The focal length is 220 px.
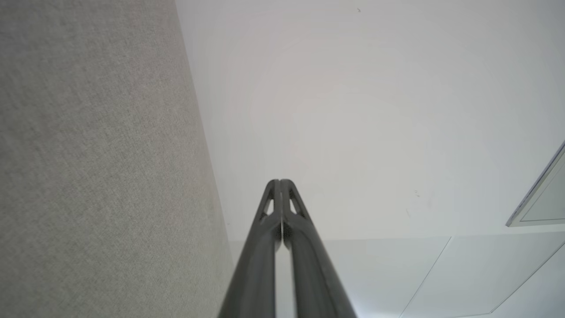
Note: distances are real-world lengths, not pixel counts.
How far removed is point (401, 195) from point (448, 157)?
0.562 feet

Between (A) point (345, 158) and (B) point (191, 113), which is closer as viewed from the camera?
(B) point (191, 113)

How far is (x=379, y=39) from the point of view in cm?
45.4

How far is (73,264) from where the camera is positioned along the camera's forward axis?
0.14m

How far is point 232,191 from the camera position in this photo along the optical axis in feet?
2.40

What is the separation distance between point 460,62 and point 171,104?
1.883ft

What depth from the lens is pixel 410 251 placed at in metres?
0.81

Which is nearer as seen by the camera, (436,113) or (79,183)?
(79,183)

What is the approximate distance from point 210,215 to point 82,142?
0.30 metres

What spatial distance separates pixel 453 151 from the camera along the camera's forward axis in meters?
0.57

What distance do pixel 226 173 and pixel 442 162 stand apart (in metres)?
0.63

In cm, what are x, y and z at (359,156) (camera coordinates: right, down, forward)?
(21.5, 1.4, 60.9)

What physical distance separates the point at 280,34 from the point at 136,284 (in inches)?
19.25

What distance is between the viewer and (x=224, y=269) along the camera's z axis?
513mm

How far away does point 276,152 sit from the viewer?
63.1 centimetres

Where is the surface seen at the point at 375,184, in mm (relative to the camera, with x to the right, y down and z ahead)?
(282, 99, 654)

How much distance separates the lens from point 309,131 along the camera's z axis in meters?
0.59

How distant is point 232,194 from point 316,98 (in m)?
0.42

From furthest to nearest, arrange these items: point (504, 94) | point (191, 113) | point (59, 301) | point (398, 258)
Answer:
point (398, 258) → point (504, 94) → point (191, 113) → point (59, 301)

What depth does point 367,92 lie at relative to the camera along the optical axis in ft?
1.69

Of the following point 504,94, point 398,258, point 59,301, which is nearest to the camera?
point 59,301

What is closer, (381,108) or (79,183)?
(79,183)

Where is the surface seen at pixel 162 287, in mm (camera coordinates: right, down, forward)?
(-139, 158, 245)
